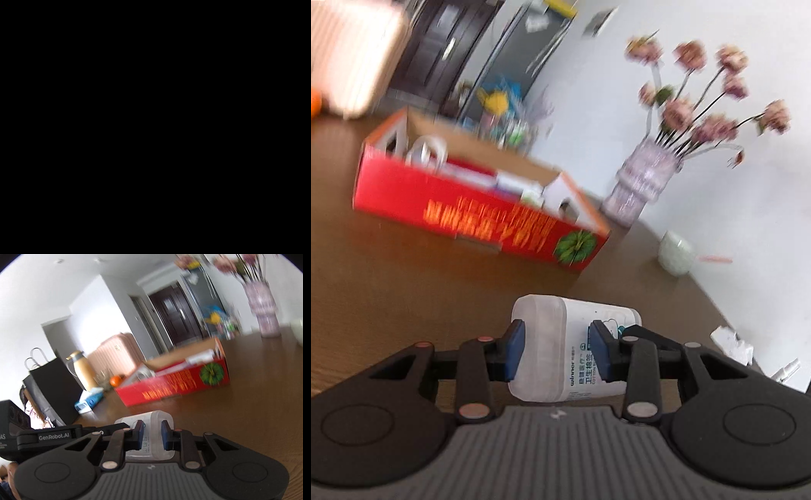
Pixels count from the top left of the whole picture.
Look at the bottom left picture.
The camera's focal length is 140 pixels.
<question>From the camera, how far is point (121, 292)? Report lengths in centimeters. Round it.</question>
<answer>282 centimeters</answer>
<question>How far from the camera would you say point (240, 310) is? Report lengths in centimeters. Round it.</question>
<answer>129 centimeters</answer>
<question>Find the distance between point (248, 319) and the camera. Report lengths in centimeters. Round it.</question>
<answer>114 centimeters</answer>
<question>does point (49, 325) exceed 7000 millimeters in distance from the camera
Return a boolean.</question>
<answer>False</answer>
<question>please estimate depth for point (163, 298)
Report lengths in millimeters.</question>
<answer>4019 millimeters</answer>
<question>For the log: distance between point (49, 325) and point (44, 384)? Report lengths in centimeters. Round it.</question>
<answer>406 centimeters</answer>
